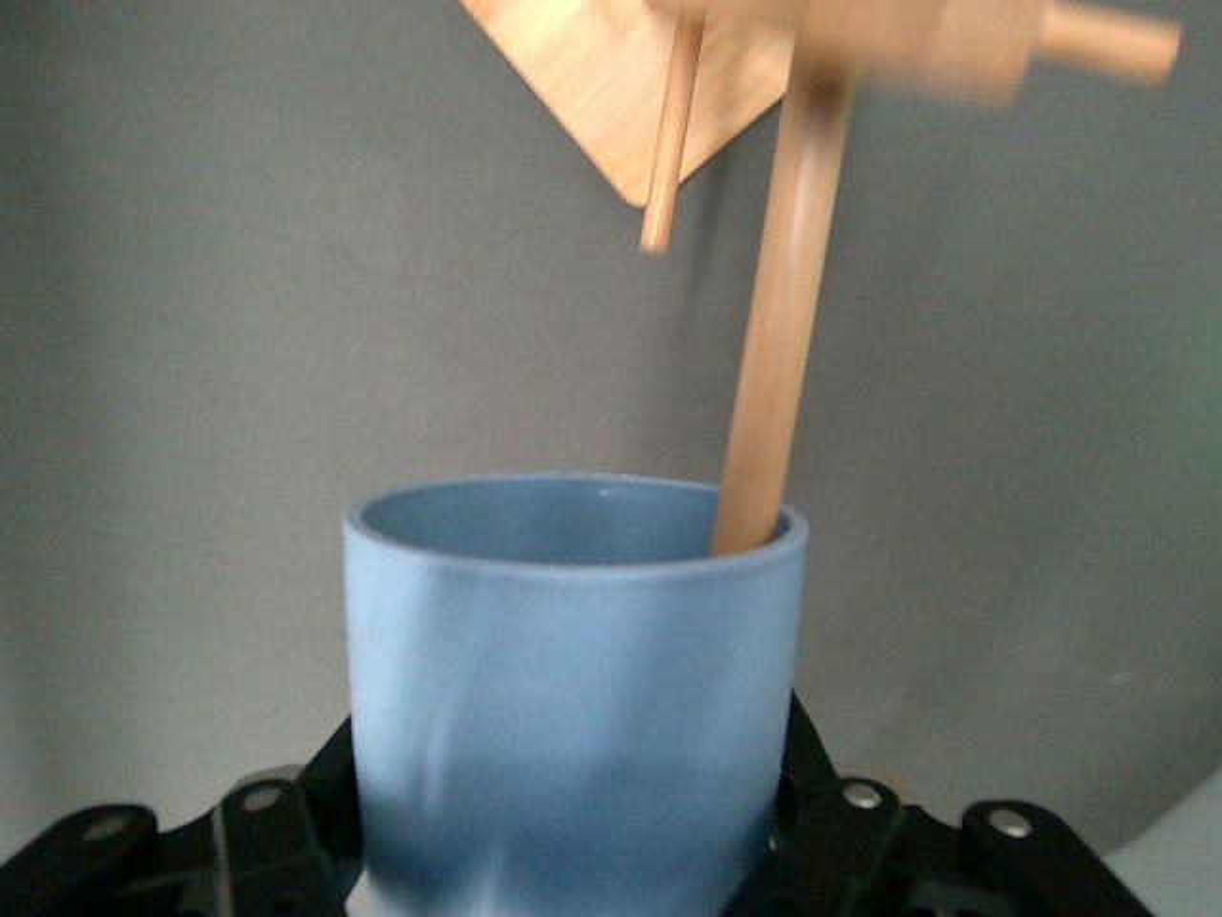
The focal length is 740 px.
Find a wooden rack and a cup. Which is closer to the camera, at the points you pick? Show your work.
Wooden rack: pixel (764, 75), depth ≈ 37.3 cm
Cup: pixel (573, 705), depth ≈ 9.4 cm
Compare the depths: 9.4 < 37.3
Closer to the camera: cup
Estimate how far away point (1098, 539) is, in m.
0.555
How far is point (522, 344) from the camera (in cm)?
46.2
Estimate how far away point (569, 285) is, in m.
0.442
